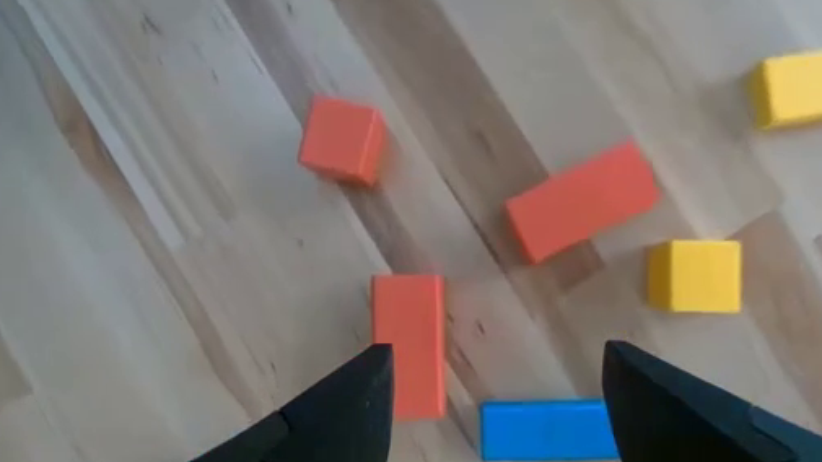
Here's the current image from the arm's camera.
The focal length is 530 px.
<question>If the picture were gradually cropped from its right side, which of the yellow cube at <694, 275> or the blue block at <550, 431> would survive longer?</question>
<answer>the blue block</answer>
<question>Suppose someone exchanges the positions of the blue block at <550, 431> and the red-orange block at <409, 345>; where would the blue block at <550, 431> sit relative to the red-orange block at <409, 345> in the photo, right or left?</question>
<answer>left</answer>
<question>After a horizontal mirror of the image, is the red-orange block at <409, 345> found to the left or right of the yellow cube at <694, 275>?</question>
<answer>right</answer>
